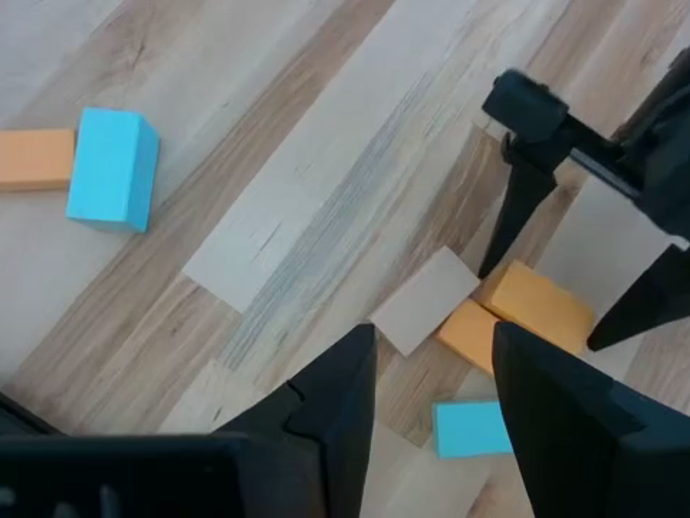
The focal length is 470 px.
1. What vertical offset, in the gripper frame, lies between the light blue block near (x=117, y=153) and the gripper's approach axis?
2.7 cm up
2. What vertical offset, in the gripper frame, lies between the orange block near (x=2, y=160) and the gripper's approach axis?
2.3 cm up
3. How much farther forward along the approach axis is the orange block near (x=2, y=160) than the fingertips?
15.6 cm
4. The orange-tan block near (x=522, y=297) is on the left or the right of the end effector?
right
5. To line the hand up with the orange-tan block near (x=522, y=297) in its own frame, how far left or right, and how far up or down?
6.6 cm right, 5.6 cm down
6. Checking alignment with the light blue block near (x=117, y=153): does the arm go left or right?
left
